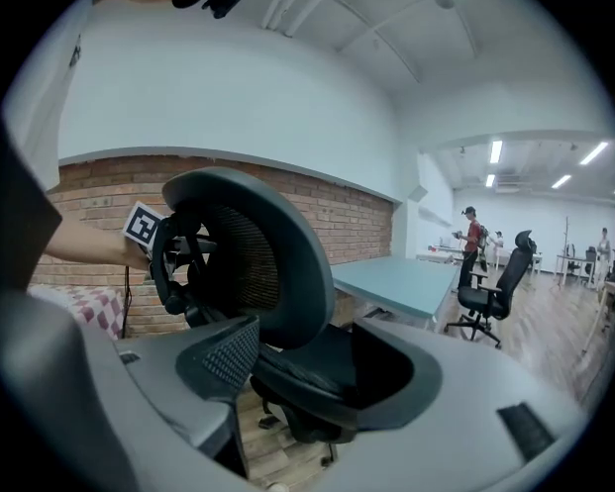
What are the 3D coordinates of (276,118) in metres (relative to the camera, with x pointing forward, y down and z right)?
(0.685, -0.731, -0.176)

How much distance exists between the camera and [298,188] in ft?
3.17

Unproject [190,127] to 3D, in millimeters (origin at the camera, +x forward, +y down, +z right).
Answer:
(468, -549, -543)

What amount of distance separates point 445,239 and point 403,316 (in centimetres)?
355.4

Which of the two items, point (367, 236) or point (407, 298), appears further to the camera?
point (367, 236)

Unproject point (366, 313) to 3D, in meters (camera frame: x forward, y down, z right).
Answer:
(1.507, 0.748, 0.656)

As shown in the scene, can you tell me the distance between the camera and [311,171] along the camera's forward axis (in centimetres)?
88.0

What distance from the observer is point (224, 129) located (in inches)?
21.88

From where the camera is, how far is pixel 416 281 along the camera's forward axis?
0.76 m

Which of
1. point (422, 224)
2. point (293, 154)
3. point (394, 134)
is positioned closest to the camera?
point (293, 154)

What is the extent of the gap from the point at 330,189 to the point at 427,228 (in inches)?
98.73

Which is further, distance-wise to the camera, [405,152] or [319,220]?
[405,152]

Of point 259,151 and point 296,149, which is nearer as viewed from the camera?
point 259,151

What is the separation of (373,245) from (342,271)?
667 millimetres

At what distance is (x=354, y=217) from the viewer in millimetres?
1276

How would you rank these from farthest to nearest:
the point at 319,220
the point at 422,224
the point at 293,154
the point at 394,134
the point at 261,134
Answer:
the point at 422,224
the point at 394,134
the point at 319,220
the point at 293,154
the point at 261,134

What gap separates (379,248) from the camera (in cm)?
153.3

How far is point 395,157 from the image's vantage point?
1409mm

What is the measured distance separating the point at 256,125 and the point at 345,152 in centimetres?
65.0

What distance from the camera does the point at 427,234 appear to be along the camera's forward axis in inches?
95.16

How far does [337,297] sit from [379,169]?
1.24 metres

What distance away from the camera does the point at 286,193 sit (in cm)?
92.3

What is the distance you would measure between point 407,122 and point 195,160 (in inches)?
89.31
